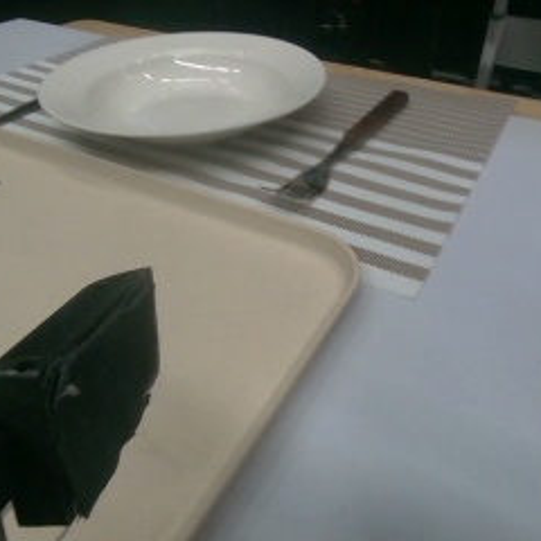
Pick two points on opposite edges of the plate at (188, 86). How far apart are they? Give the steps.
Actual size ≈ 20.5 cm
Edge pixels: (41, 86), (321, 86)
Apparent size = 321 − 41 = 280 px
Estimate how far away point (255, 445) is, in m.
0.174
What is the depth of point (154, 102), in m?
0.402
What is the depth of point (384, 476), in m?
0.174
